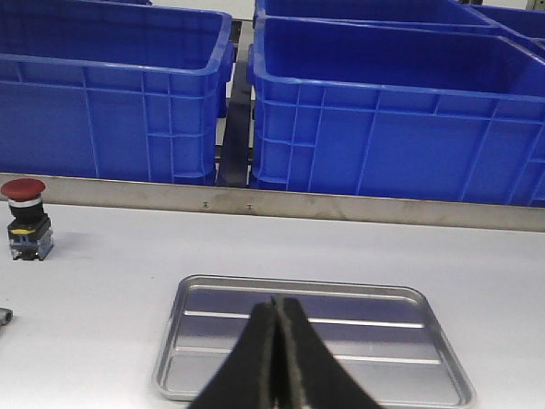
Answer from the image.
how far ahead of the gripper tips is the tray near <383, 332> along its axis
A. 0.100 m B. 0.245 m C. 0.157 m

B

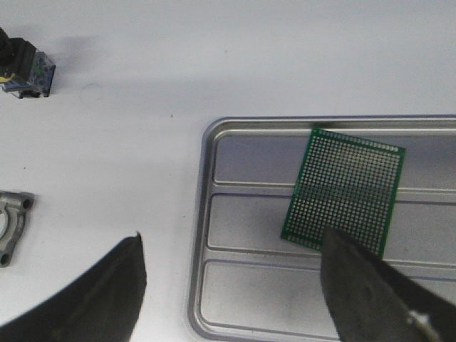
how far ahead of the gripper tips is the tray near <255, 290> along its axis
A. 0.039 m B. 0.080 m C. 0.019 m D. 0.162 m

B

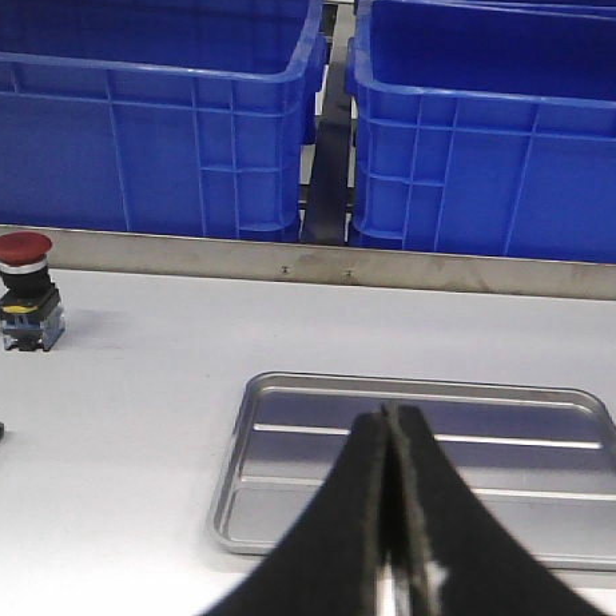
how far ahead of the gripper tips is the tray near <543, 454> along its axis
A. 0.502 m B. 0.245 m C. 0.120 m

B

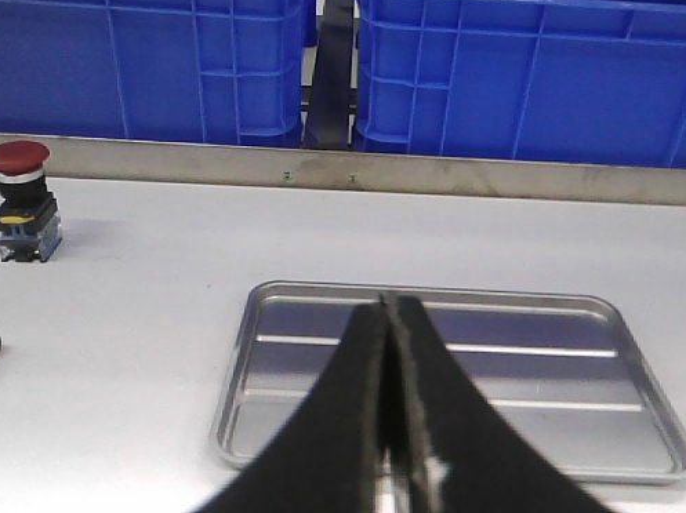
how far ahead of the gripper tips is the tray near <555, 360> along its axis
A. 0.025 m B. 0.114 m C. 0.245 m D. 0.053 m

C

